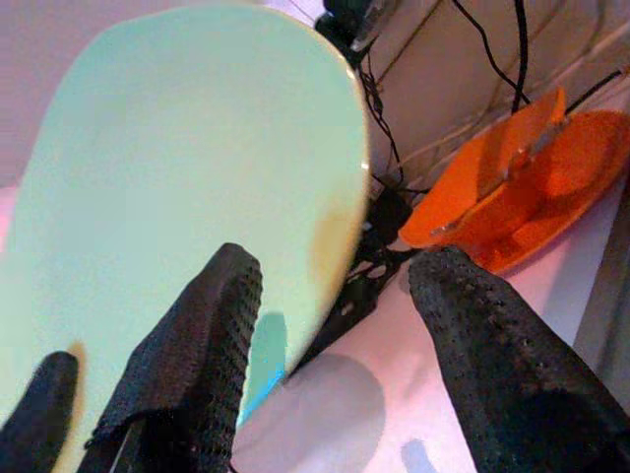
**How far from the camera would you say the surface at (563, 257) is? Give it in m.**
0.284 m.

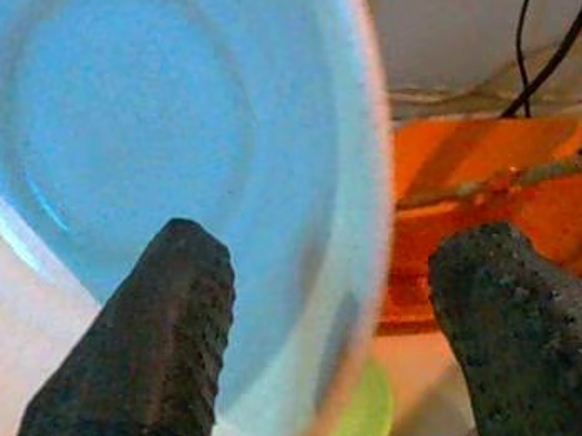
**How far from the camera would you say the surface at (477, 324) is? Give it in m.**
0.088 m.

